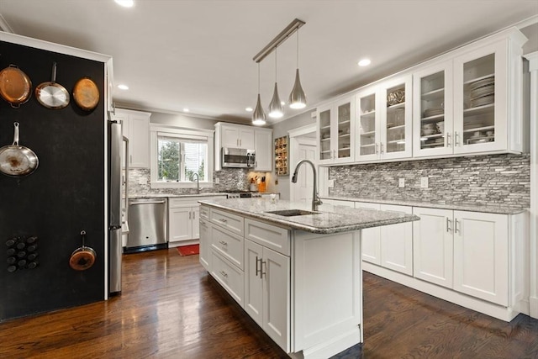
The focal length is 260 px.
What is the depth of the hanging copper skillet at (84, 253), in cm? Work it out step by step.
Opposite edges: (85, 231), (70, 267)
True size ≈ 35.0 cm
Size in pixels = sqrt((85 - 70)^2 + (267 - 231)^2) = 39 px
Depth = focal length * true size / size in pixels = 260 * 35.0 / 39 = 233.3 cm
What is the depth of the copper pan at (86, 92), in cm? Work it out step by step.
Opposite edges: (86, 77), (87, 111)
True size ≈ 31.0 cm
Size in pixels = sqrt((87 - 86)^2 + (111 - 77)^2) = 34 px
Depth = focal length * true size / size in pixels = 260 * 31.0 / 34 = 237.1 cm
